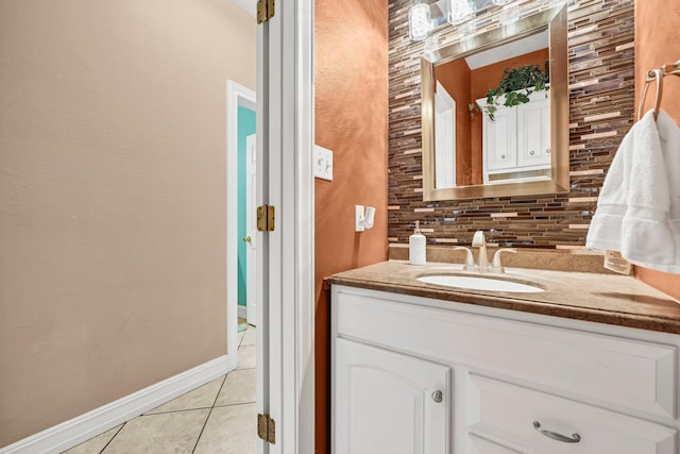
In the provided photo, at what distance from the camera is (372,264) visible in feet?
4.61

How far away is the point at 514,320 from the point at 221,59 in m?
2.33

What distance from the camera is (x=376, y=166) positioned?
4.85ft

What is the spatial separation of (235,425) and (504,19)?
7.79ft

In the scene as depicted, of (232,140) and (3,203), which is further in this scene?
(232,140)

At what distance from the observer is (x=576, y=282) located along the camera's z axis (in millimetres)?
938

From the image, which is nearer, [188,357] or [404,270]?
[404,270]

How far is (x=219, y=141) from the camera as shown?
2020mm

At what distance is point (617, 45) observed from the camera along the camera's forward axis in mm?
1079

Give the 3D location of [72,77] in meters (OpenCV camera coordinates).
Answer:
(-1.29, -0.72, 1.37)

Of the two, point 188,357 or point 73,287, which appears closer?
point 73,287

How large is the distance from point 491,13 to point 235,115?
1680mm

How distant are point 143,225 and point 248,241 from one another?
3.98 ft

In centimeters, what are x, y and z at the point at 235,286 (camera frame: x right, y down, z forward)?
(-78, 45, 213)

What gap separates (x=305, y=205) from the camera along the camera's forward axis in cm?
95

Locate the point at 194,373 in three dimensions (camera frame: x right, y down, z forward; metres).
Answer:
(-0.94, 0.95, 1.85)

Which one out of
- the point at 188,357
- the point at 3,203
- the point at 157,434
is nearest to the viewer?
the point at 3,203

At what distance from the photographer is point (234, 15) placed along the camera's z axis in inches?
83.7

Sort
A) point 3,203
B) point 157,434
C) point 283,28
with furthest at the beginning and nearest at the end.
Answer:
point 157,434 → point 3,203 → point 283,28

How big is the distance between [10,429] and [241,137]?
2837 millimetres

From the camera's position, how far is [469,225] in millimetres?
1365

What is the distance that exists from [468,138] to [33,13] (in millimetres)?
2068

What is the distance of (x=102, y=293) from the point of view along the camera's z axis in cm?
147
